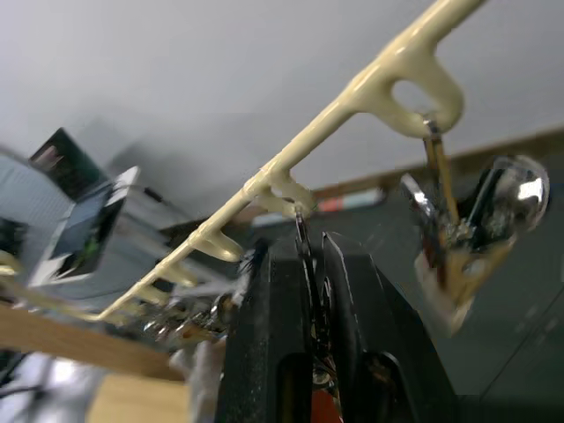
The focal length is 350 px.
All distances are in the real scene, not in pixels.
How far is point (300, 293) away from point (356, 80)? 49 millimetres
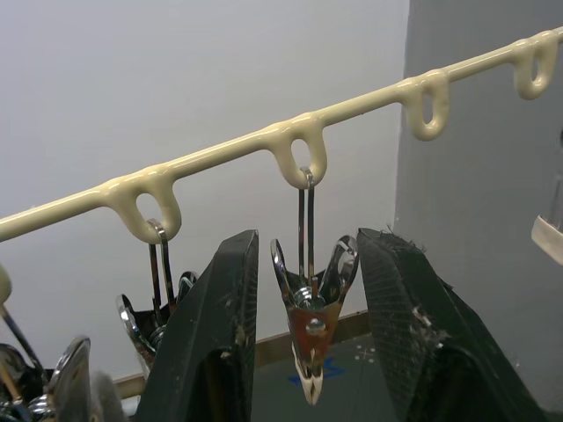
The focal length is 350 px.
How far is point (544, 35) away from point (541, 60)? 9 millimetres
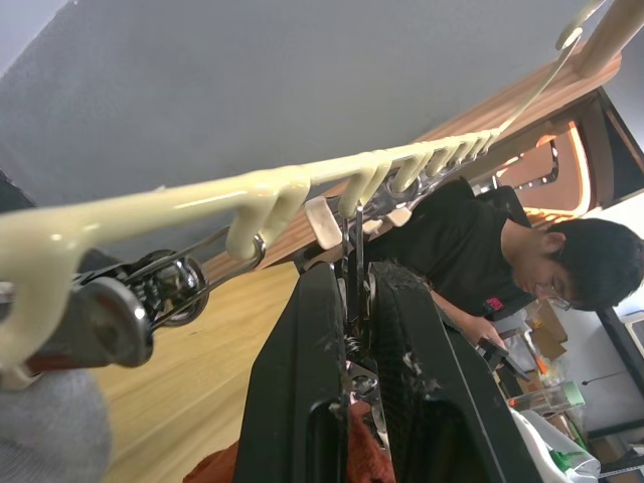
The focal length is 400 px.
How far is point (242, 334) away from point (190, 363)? 85 millimetres
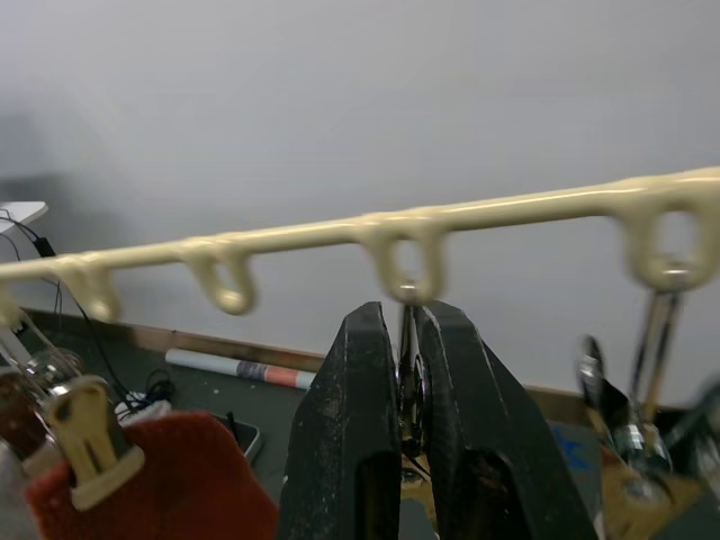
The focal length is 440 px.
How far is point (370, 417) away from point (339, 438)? 5 millimetres
